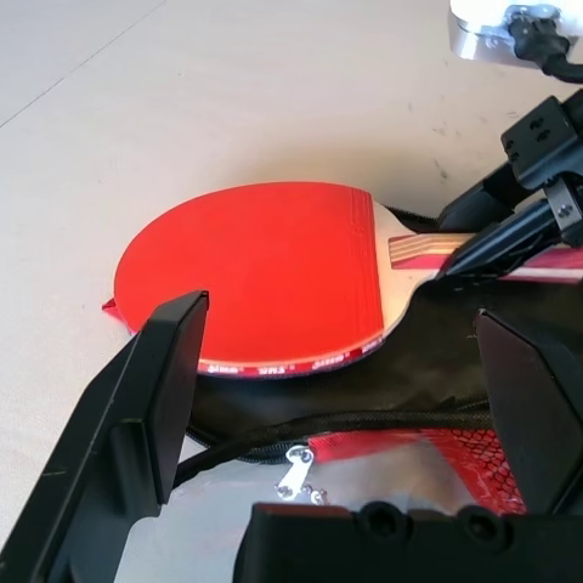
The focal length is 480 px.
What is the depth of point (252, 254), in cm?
27.5
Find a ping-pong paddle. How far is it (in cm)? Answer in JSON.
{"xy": [309, 270], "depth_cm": 26.7}
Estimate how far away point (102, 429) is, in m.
0.076
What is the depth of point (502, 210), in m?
0.267
